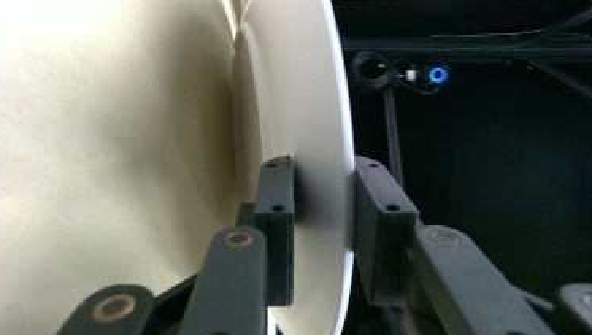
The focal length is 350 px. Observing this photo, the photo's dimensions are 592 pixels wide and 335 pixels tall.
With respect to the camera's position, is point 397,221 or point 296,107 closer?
point 397,221

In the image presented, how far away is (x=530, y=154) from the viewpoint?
1.49 meters

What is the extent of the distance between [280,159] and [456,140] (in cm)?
150.7

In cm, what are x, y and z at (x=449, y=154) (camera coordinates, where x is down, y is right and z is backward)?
(-5.3, 64.5, -144.9)

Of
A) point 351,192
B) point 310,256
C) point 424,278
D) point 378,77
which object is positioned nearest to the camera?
point 424,278

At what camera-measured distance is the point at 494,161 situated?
4.803 ft

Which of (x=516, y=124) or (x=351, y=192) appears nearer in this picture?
(x=351, y=192)

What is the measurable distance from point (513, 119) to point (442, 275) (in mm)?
1743

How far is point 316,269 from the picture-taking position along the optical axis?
0.370 ft

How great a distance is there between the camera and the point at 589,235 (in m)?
1.44

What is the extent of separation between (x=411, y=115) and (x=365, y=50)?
0.34m

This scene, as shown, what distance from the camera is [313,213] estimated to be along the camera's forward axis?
0.368 feet

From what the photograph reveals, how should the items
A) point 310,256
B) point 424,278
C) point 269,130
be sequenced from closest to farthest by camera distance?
point 424,278 → point 310,256 → point 269,130

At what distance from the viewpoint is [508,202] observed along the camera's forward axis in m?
1.43

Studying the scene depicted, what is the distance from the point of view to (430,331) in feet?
0.22

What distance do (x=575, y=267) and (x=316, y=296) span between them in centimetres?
175.1

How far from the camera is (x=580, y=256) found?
1416mm

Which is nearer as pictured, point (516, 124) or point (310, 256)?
point (310, 256)

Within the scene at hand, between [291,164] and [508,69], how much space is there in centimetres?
179.1

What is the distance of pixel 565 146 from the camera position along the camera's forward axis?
1.51 meters

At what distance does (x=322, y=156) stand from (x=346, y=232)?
25mm

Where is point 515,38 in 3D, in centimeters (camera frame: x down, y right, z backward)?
(-56.2, 95.7, -149.7)

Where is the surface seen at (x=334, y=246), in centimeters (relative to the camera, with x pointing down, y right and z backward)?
(2.2, 1.1, -9.8)
